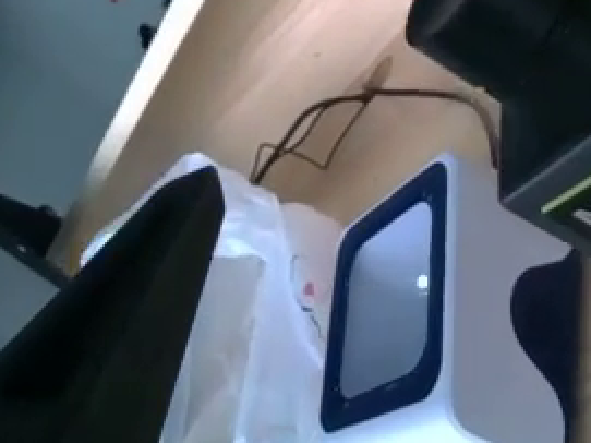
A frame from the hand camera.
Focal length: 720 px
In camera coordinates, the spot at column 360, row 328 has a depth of 0.284 m.
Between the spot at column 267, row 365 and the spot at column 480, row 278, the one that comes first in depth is the spot at column 480, row 278.
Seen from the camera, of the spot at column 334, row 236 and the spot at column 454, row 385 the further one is the spot at column 334, row 236.
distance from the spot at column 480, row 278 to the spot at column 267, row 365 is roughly 0.228 m
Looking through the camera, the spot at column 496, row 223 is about 0.247 m away.
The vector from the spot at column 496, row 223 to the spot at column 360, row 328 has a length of 0.071 m.
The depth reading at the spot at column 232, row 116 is 0.804 m.
